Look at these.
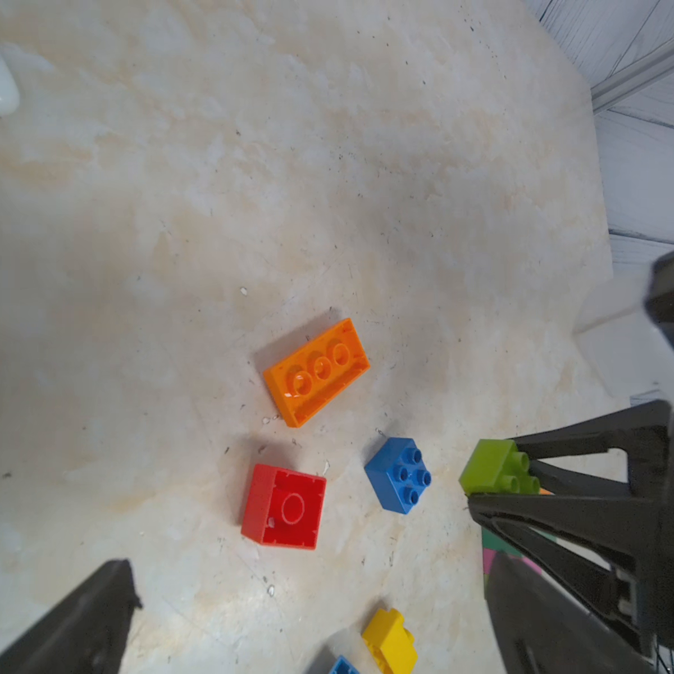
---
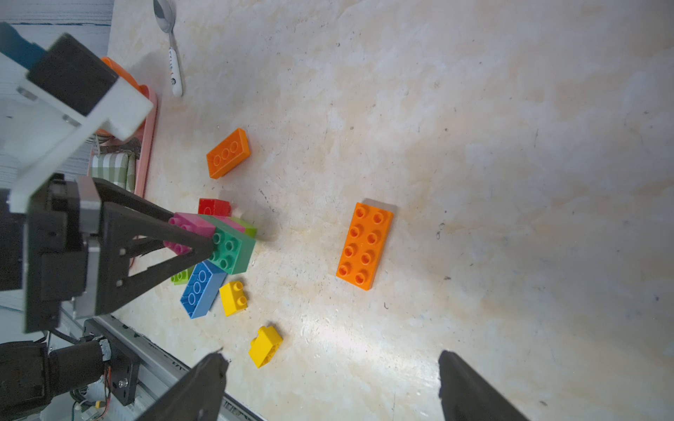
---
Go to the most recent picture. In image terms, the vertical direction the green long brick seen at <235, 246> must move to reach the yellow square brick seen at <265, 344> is down.
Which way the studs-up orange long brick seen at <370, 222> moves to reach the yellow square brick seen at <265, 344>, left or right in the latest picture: left.
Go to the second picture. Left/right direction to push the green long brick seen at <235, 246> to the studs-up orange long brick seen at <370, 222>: right.
